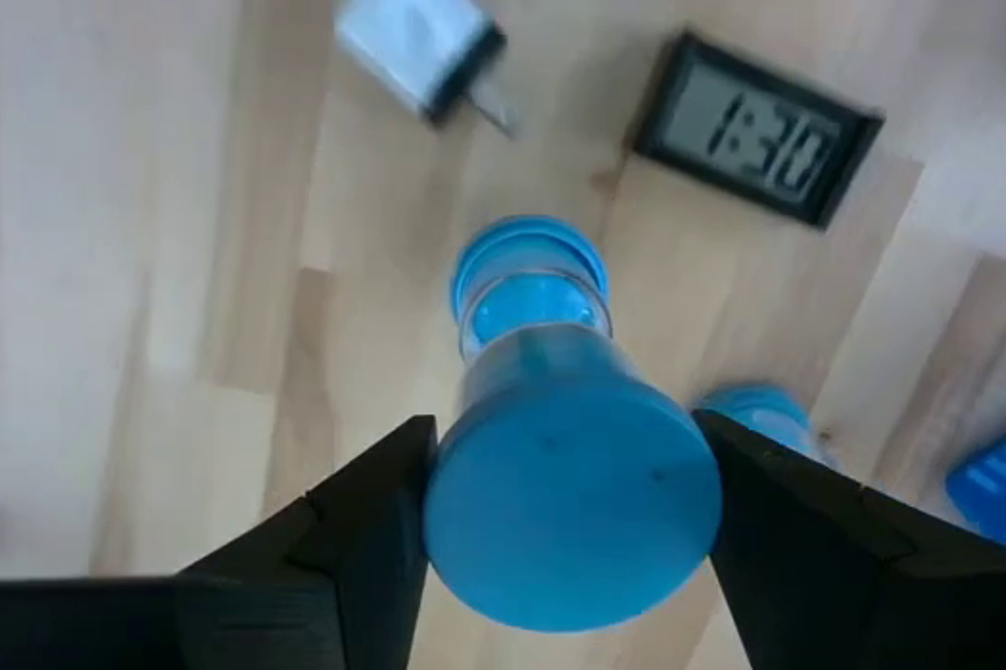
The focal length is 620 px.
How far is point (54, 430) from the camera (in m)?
0.213
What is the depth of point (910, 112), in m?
0.183
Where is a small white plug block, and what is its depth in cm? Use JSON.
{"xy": [419, 45], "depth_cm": 15.1}
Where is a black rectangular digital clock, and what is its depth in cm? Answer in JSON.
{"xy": [755, 131], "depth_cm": 17.4}
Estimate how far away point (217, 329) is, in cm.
20.1
